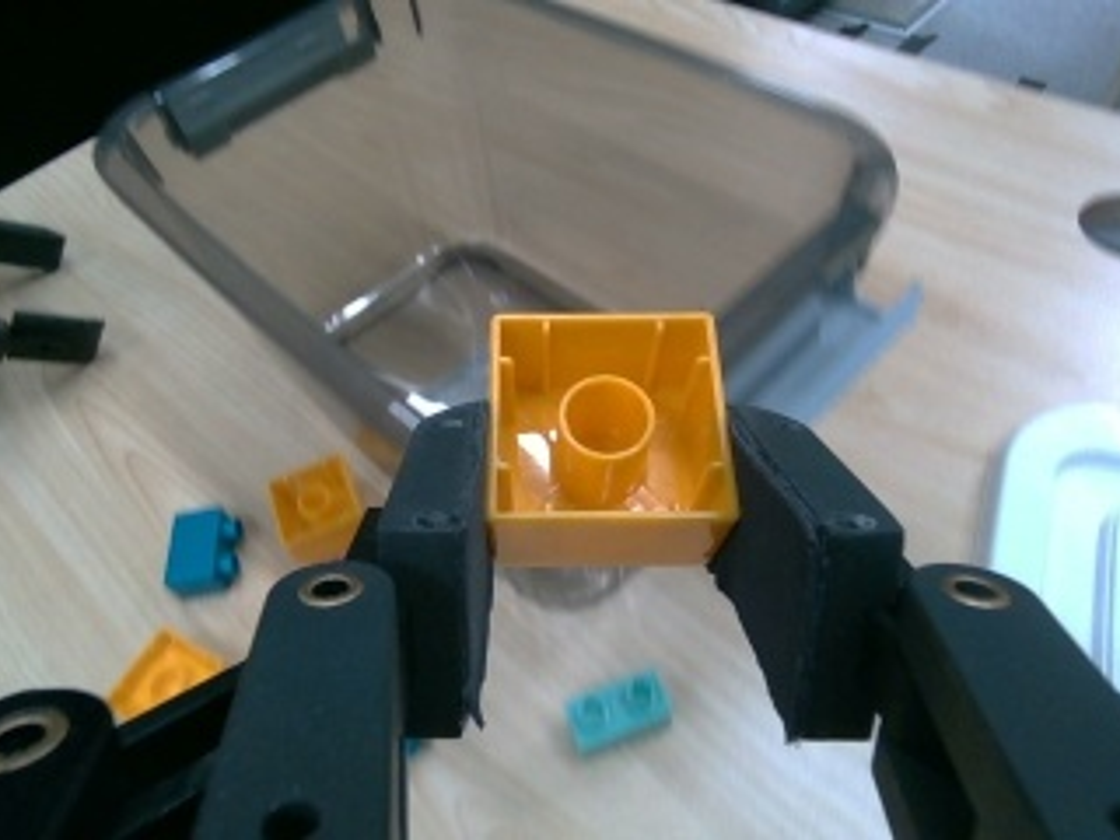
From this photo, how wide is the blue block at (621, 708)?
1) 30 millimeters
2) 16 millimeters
2

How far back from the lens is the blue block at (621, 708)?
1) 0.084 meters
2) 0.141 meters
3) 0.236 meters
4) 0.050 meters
3

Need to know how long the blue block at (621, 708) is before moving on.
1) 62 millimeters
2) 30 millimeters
2

